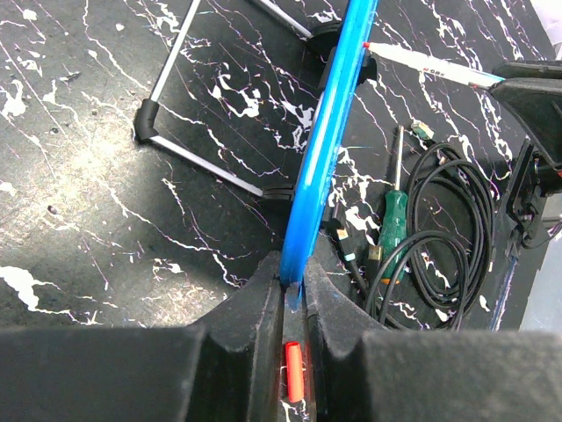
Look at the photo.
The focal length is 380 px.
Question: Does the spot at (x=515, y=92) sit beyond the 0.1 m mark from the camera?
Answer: Yes.

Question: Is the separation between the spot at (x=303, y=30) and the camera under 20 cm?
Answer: No.

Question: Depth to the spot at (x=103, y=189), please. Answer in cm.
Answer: 23.7 cm.

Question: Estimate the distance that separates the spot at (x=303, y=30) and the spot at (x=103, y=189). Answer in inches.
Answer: 8.4 in.

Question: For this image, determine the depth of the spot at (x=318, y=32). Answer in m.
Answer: 0.321 m.

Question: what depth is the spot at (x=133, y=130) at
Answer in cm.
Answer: 25.0 cm.

